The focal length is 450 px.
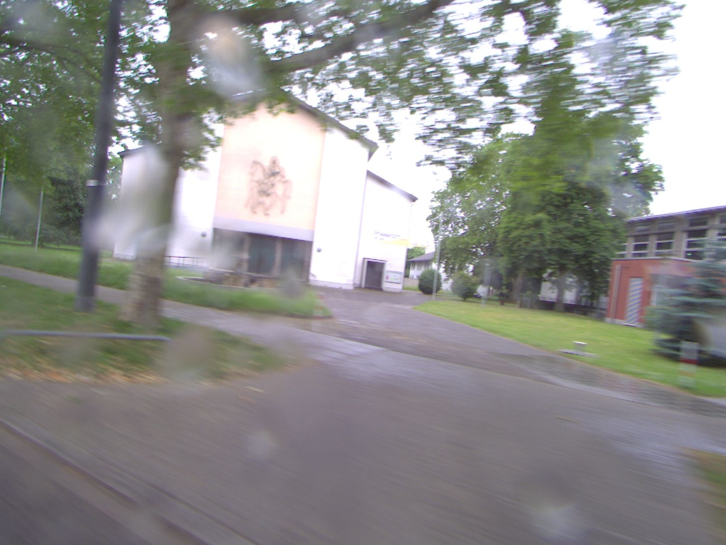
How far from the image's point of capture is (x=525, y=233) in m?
31.2

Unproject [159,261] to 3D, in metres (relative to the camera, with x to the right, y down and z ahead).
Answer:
(-3.12, -0.16, 6.74)

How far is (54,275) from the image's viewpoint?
16895 millimetres

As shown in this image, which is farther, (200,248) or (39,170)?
(200,248)

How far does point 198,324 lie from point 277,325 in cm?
238

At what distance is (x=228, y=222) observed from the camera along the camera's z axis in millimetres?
36102

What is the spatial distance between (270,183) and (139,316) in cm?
3128

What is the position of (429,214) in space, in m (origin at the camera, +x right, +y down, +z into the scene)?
(8.85, -7.39, 60.30)

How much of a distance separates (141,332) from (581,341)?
562 inches

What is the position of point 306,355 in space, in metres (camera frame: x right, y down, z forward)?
(-1.02, 1.42, 7.91)

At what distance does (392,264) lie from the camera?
46169 mm

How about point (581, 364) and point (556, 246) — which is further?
point (556, 246)

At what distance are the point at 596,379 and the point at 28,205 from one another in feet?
153

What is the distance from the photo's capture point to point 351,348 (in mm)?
9102

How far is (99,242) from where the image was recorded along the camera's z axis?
9044mm

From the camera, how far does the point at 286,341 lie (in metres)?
8.87

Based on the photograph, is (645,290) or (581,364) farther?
(645,290)

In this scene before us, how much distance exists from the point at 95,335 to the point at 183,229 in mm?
30944

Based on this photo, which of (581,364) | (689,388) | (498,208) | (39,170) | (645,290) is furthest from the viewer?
(498,208)

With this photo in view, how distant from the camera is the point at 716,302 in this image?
1267 cm

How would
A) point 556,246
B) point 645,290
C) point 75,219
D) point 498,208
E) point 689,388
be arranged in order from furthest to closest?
point 498,208 > point 75,219 > point 556,246 > point 645,290 > point 689,388

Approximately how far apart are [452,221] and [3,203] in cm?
4866

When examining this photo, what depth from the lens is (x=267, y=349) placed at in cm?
742
